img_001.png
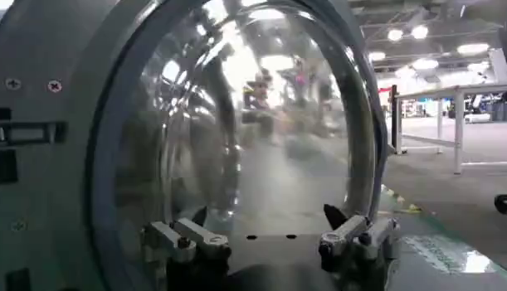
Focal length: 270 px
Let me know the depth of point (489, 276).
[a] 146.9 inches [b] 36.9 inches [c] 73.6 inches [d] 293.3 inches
b
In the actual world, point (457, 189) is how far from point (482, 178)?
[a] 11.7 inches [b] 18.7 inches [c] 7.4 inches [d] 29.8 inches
b
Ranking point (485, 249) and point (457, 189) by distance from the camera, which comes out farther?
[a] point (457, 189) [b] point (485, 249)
a
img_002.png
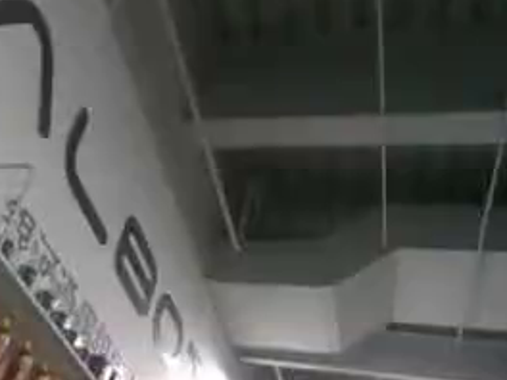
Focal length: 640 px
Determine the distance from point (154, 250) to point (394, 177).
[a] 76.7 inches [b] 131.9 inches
a
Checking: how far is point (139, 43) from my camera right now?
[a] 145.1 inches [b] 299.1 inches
a
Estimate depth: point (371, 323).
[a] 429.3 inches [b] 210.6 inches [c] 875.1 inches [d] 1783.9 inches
b
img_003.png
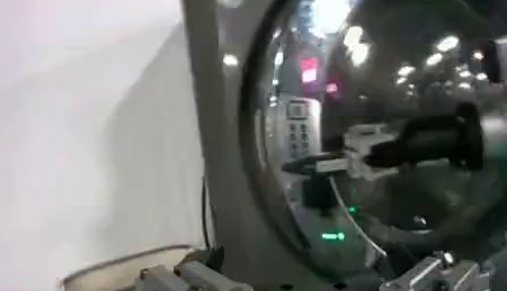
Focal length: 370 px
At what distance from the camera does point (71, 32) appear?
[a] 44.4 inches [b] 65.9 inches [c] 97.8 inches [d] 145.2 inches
a
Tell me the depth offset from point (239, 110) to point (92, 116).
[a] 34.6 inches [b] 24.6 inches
b
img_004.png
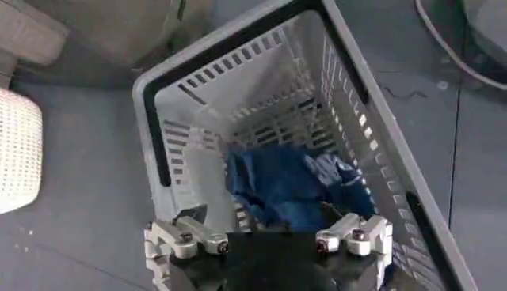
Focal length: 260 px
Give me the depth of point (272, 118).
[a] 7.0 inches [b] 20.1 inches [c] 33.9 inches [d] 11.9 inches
b
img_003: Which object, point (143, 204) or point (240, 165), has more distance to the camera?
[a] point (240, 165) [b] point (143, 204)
b
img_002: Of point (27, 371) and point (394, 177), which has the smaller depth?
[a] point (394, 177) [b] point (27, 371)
b
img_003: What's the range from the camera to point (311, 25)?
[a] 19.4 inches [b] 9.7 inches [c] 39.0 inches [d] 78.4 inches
a
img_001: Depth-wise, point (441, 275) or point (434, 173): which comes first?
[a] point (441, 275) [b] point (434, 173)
a
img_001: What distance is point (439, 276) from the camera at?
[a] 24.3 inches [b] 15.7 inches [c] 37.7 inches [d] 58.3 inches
c
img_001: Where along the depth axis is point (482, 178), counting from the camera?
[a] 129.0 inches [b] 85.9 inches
b
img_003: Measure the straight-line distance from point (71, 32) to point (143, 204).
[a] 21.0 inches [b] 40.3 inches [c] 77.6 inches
a
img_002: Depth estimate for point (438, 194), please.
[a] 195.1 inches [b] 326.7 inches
a
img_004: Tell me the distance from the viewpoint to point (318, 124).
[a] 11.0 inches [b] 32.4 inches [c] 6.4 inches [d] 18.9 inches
d
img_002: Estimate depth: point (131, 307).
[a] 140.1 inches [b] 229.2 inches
a
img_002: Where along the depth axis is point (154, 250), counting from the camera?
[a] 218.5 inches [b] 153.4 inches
b
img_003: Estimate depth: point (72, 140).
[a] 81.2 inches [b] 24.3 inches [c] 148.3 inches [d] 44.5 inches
d
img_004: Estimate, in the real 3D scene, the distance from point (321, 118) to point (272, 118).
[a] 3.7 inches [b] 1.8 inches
a
